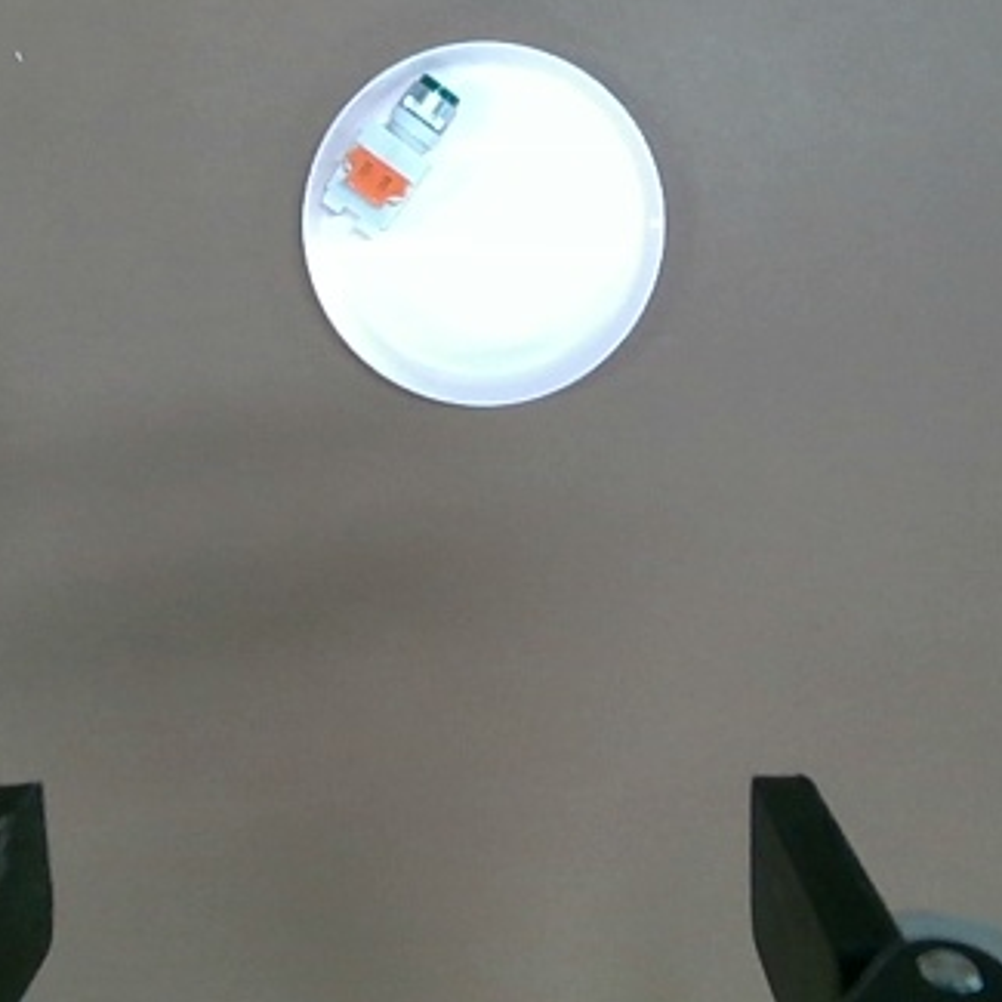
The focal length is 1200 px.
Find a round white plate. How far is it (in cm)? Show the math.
Pixel: (510, 272)
Edges: (303, 225), (664, 225)
Span in pixels = 664 − 303 = 361 px
Real span ≈ 18.6 cm
Distance = focal length × real span ÷ span in pixels = 1200 × 18.6 ÷ 361 = 61.8 cm
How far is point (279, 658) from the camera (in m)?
0.657
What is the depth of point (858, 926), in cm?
11.5
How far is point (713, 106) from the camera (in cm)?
61.7
